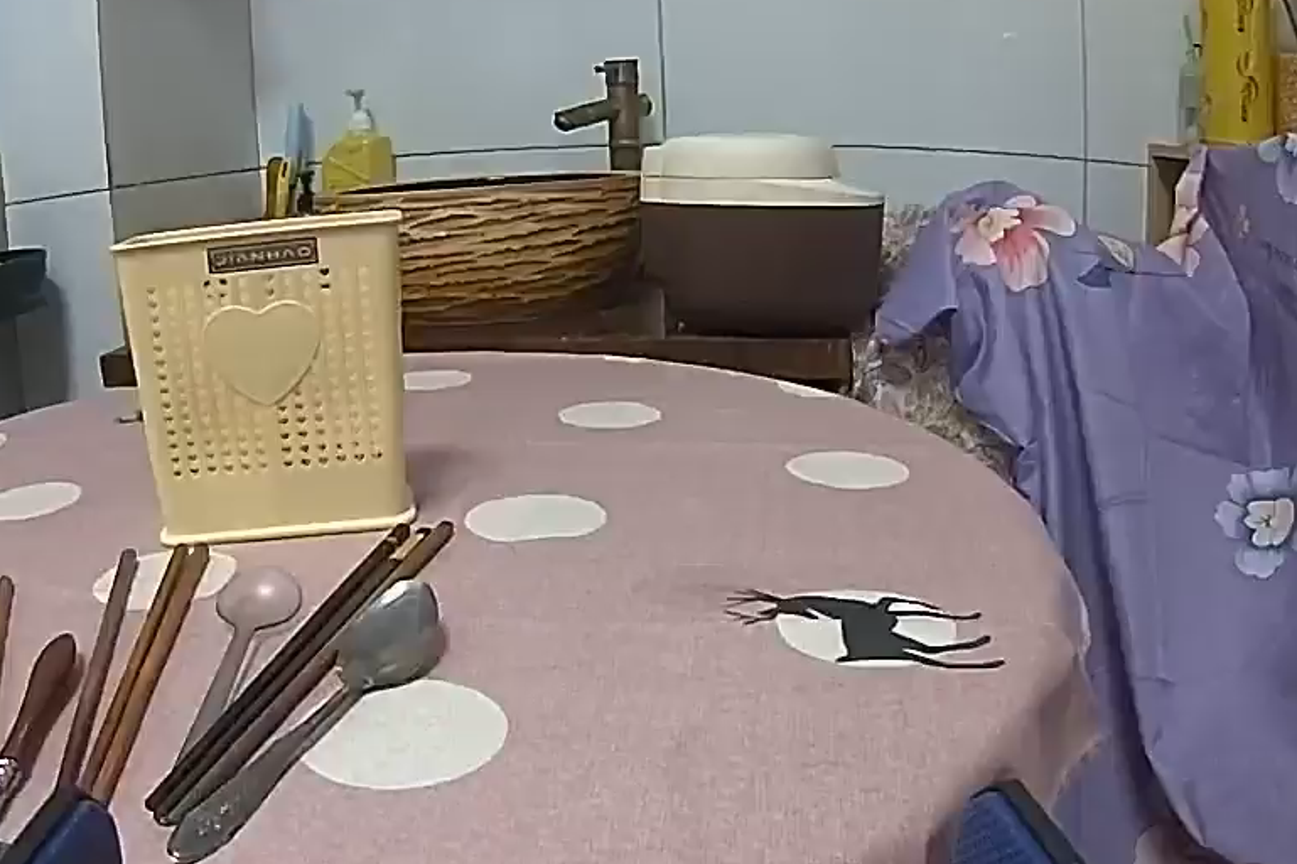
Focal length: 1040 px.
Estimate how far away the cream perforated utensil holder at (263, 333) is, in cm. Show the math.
True size ~ 12.9 cm
Opposite edges: (139, 392), (399, 367)
Apparent size = sqrt((399 - 139)**2 + (392 - 367)**2) = 261 px
Depth = focal length * true size / apparent size = 1040 * 12.9 / 261 = 51.4 cm
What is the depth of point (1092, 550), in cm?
81.0
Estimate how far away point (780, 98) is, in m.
1.288
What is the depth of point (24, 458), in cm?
68.4
